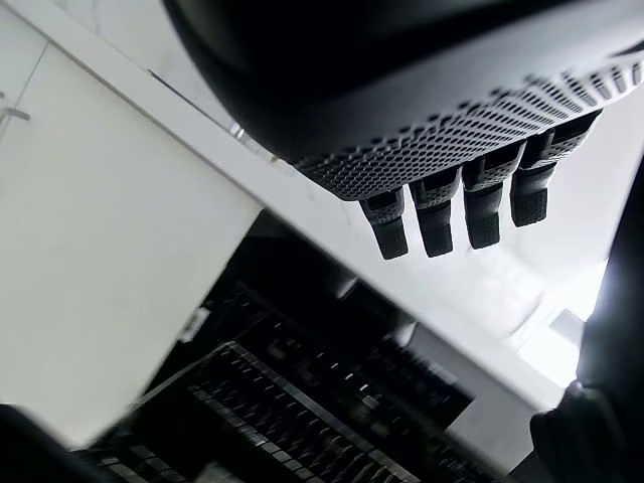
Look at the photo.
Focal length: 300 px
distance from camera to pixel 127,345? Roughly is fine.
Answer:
44 centimeters.
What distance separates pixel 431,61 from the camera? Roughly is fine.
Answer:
5 centimeters.
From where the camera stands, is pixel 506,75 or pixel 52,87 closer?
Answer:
Pixel 506,75.
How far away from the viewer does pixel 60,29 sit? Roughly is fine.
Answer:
37 centimeters.
